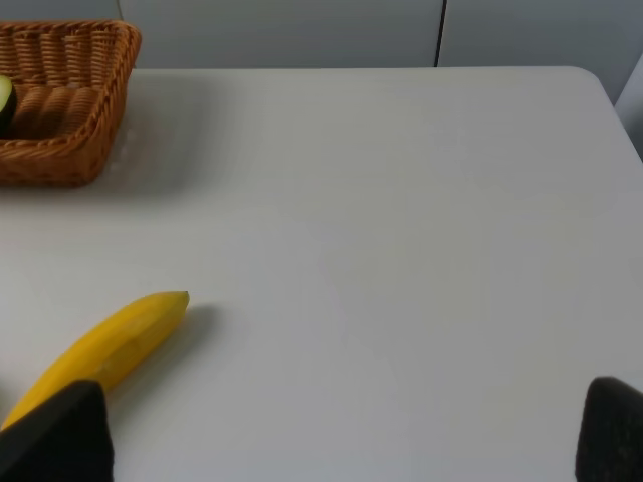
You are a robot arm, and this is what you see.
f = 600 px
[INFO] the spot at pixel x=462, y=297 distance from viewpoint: 45.8 centimetres.
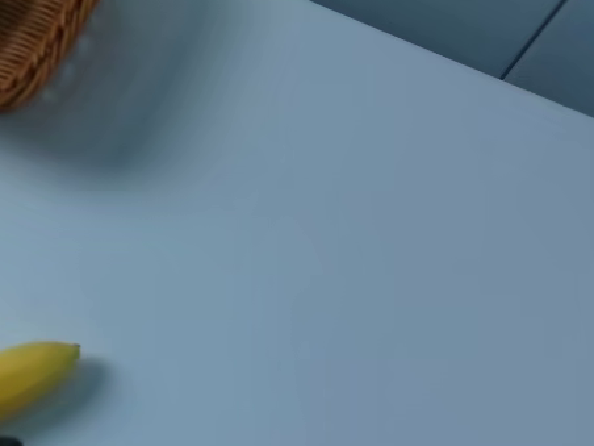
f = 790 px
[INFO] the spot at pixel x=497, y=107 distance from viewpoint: 63.8 centimetres.
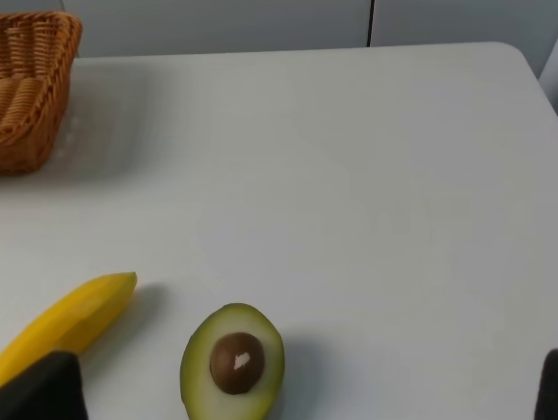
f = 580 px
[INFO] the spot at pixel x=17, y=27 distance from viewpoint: 60.4 centimetres.
